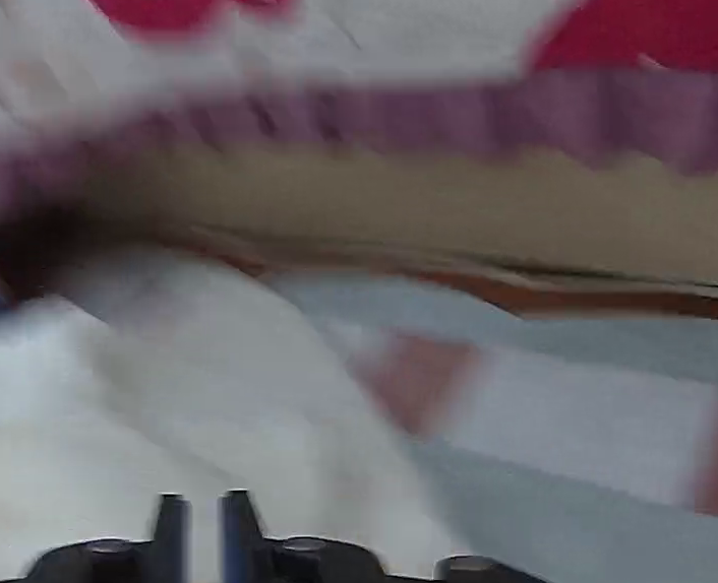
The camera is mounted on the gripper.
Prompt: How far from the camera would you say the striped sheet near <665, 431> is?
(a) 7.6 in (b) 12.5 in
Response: (b)

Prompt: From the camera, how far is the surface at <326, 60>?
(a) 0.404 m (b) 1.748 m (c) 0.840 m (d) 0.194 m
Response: (a)

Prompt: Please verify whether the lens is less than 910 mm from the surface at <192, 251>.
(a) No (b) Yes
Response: (b)

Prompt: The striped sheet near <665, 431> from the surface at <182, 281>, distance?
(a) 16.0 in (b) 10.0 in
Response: (a)

